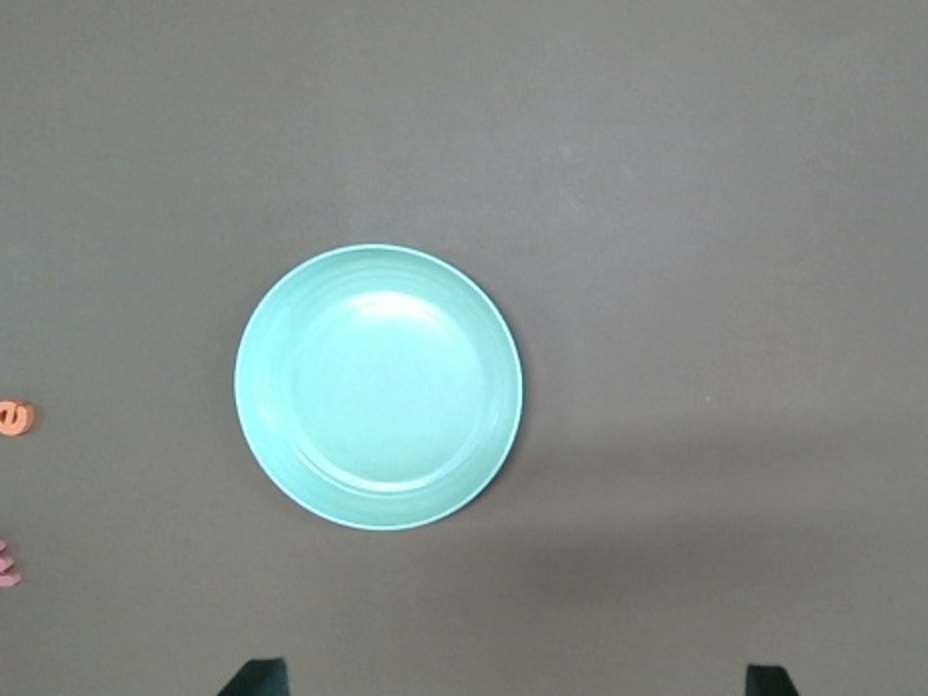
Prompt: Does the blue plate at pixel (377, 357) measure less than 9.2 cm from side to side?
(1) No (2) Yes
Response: 1

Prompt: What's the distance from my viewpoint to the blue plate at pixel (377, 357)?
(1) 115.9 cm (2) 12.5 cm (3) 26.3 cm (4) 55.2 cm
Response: 4

